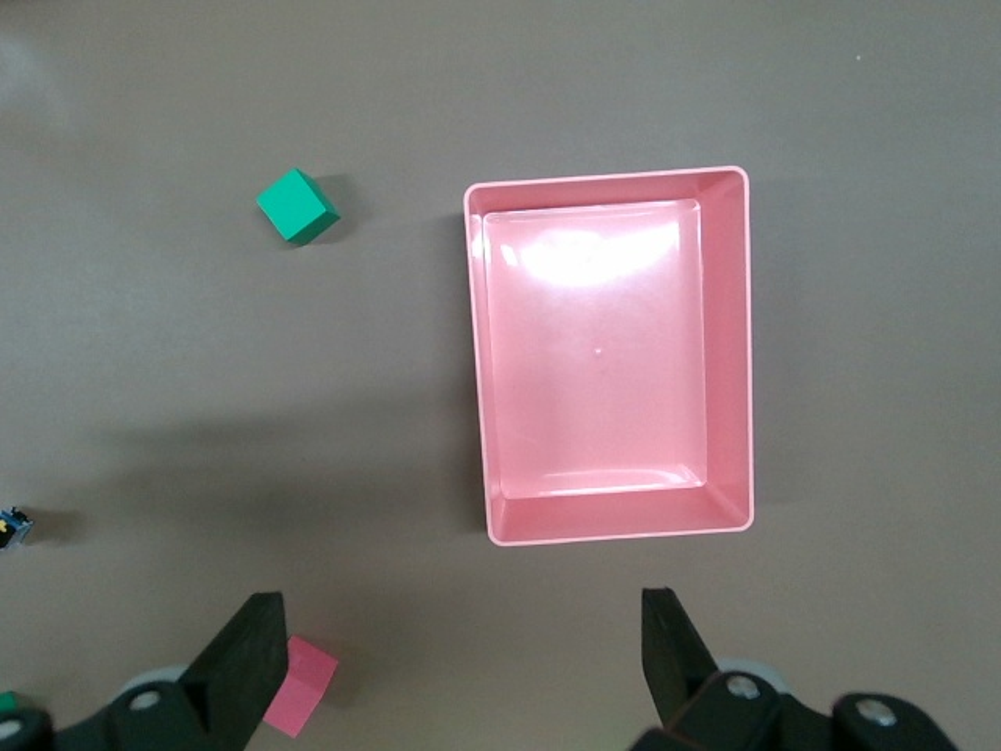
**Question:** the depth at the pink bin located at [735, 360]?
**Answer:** 55.0 cm

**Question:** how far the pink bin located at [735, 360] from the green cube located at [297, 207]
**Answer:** 42.7 cm

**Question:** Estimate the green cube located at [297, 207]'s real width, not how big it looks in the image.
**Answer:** 5.4 cm

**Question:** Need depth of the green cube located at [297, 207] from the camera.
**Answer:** 56.0 cm

